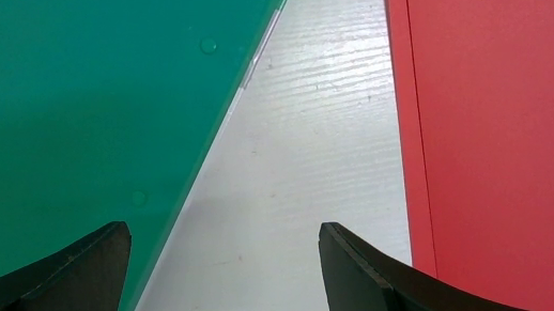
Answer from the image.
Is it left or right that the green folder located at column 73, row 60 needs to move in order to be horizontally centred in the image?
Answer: right
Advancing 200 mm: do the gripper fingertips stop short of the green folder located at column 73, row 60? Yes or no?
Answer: no
